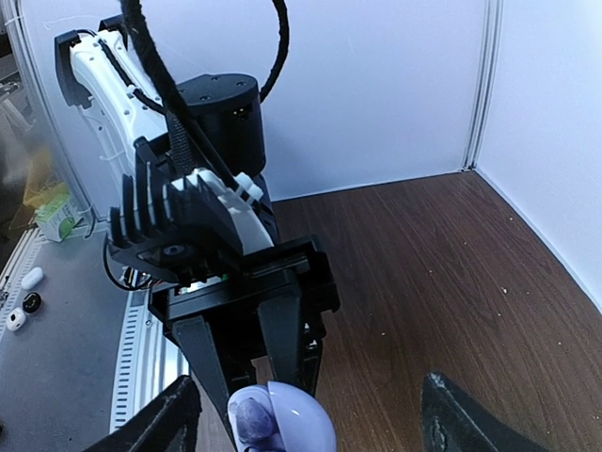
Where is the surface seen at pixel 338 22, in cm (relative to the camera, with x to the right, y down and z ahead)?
(6.3, -39.3, 53.5)

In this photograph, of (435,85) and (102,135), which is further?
(435,85)

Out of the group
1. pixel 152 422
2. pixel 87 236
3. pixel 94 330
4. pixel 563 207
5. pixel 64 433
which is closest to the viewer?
pixel 152 422

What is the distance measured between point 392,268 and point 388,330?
125 mm

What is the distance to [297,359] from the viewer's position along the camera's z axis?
12.7 centimetres

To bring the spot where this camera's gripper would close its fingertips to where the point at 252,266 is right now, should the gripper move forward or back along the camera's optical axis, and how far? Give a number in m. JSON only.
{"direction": "forward", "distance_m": 0.065}

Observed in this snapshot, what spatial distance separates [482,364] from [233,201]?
0.43 m

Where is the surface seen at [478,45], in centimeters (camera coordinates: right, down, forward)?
(41.2, -42.5, 60.2)

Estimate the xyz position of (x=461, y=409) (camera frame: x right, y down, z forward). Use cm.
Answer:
(4.0, 4.8, 6.6)

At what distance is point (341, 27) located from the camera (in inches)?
21.40

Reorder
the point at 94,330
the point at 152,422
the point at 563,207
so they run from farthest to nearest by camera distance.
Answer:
the point at 563,207, the point at 94,330, the point at 152,422

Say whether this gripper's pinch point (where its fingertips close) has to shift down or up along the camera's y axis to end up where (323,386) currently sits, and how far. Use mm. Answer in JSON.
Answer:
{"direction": "down", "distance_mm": 161}

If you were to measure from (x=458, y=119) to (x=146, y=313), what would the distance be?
2.693ft

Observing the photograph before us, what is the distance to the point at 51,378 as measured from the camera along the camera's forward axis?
1.238 feet

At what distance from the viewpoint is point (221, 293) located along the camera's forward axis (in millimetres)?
149

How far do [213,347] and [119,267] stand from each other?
551mm

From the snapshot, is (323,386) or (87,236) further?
(87,236)

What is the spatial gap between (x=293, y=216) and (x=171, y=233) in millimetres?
572

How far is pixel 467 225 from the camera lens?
600mm

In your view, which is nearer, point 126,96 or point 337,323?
point 126,96

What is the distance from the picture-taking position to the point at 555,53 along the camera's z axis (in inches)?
16.73

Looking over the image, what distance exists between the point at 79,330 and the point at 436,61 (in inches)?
36.10

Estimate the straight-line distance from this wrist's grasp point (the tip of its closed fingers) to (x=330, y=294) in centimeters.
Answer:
8.1

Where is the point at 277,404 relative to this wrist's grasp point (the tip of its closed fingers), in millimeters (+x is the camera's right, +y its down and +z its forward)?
(-11, 8, 7)

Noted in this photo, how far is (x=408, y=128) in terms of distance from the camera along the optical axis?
717 millimetres

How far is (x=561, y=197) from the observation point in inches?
19.84

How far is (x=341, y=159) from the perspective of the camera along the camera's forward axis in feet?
2.41
